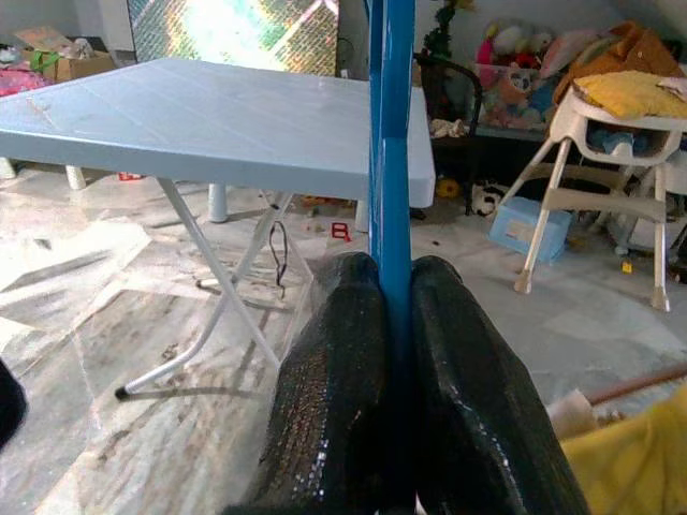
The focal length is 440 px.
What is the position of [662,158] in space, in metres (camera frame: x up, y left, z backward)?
(0.324, -1.117, -1.512)

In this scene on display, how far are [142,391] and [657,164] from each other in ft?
5.94

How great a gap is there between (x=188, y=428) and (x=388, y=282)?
43.21 inches

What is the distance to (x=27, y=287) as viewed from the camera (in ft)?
4.73

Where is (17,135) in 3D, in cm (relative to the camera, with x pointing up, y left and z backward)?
(16.8, 47.0, -63.3)

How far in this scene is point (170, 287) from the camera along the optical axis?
58.59 inches

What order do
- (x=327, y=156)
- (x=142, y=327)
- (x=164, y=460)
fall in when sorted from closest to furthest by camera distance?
1. (x=327, y=156)
2. (x=164, y=460)
3. (x=142, y=327)

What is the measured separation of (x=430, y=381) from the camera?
0.204 ft

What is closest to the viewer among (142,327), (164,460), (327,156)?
(327,156)

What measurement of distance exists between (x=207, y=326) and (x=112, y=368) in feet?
1.16

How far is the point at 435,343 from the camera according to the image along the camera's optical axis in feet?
0.21

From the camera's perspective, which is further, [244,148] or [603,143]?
[603,143]

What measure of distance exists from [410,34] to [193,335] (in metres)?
1.32

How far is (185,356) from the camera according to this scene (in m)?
1.08

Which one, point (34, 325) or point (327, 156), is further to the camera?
point (34, 325)

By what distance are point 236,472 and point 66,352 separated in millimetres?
629

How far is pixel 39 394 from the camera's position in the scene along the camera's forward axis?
108.4 centimetres

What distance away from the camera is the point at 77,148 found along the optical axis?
0.63 m

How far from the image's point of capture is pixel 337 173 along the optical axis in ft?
1.92

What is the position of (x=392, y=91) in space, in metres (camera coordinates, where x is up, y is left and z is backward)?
(0.033, -0.010, -0.090)

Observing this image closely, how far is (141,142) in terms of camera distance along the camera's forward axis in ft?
2.05

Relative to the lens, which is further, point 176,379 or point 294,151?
point 176,379

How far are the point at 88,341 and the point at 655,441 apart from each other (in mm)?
1340
